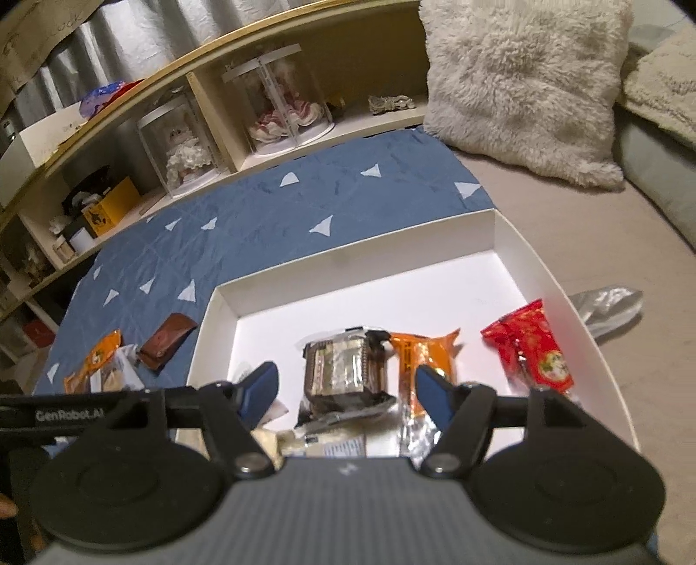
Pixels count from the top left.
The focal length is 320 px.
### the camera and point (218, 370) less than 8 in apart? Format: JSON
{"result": false}

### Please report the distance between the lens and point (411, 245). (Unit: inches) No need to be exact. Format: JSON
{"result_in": 13}

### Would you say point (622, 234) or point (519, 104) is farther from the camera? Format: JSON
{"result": "point (519, 104)"}

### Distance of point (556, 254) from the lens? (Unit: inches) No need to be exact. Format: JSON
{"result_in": 12}

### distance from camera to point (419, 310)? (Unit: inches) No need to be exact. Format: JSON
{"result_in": 12}

